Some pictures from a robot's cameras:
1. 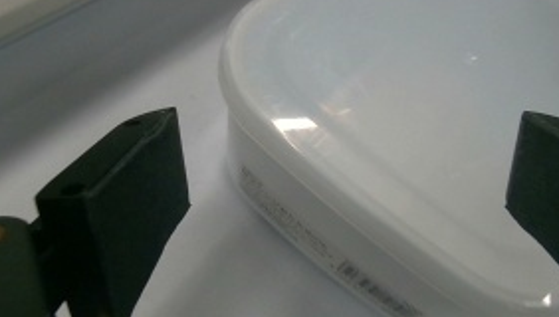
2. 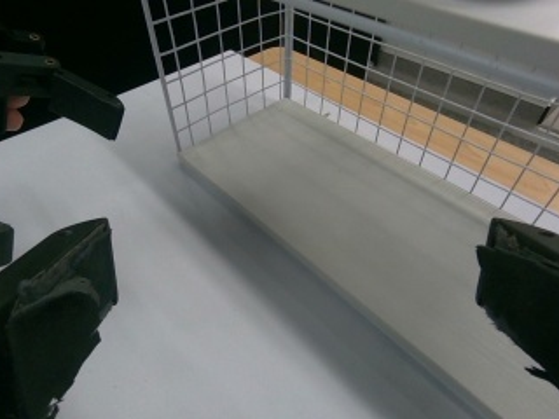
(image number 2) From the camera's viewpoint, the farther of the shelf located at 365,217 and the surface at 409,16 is the shelf located at 365,217.
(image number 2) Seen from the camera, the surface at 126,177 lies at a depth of 38cm.
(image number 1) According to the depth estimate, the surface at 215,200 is 15cm from the camera.
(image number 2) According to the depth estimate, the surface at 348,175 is 35cm from the camera.
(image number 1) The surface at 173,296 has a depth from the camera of 14cm.
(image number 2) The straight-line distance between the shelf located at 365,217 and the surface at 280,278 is 9cm.
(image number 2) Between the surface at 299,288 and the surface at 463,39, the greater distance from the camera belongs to the surface at 299,288.
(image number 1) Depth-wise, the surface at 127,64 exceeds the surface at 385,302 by 4cm.
